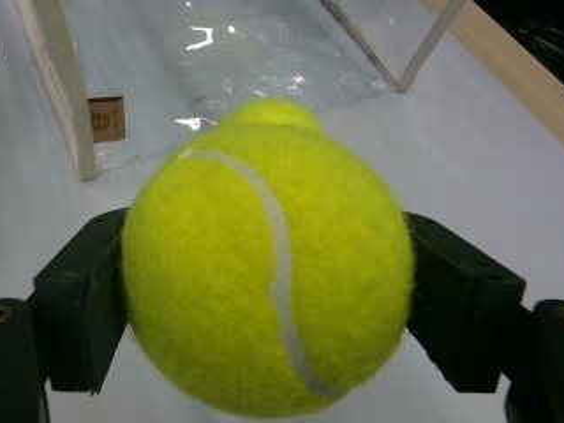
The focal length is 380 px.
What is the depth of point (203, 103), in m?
0.27
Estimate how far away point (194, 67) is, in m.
0.28
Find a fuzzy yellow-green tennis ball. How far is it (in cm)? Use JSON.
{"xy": [267, 265], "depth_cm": 6.4}
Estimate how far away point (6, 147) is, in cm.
23.0
